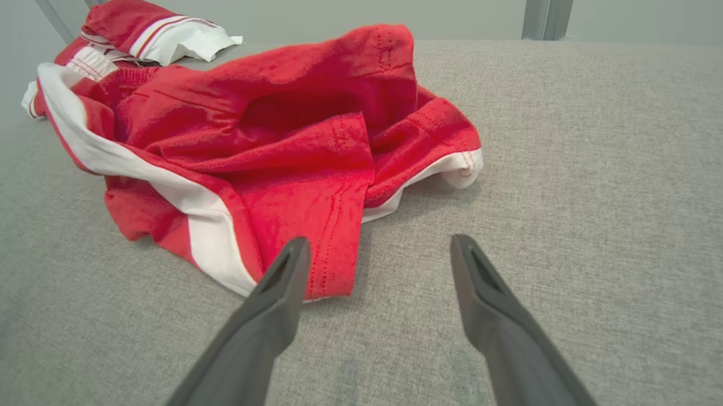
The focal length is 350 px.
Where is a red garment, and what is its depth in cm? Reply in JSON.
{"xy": [261, 151], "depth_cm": 17.7}
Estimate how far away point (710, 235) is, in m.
0.152
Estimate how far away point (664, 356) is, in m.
0.126
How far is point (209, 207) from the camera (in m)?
0.180
